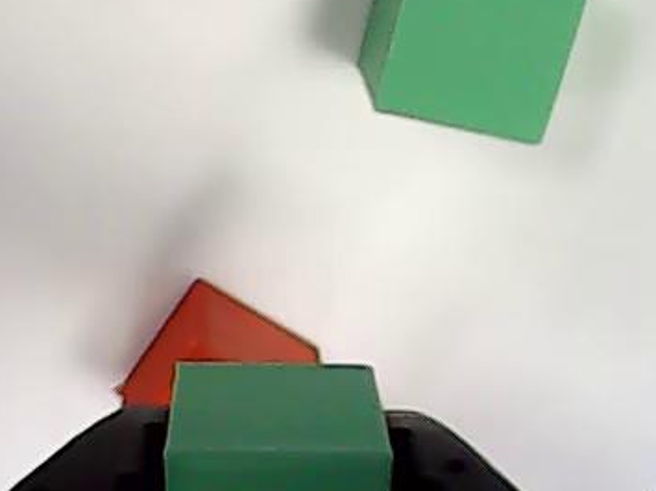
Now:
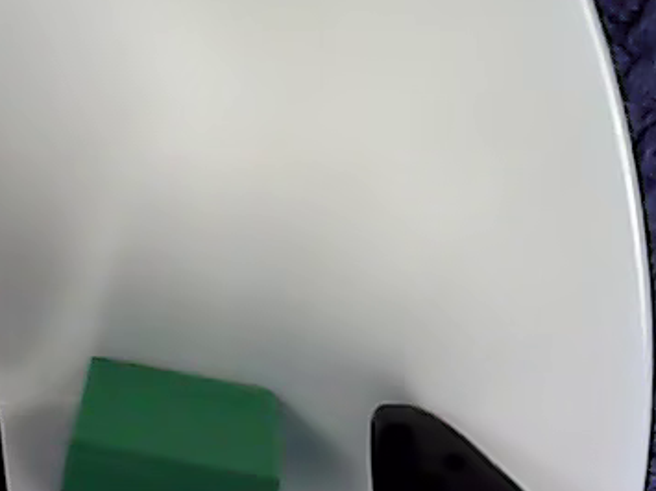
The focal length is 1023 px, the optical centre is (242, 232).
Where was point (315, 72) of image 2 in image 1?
out of view
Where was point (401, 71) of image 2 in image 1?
out of view
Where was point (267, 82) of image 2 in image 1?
out of view
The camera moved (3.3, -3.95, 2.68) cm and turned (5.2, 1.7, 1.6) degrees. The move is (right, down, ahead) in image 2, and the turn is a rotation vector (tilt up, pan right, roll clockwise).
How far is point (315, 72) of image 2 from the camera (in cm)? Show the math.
Same point in image 1: out of view, so can't triangulate
Depth by eye ~ 9.9 cm
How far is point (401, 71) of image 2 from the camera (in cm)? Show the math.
Same point in image 1: out of view, so can't triangulate
Depth by eye ~ 9.9 cm
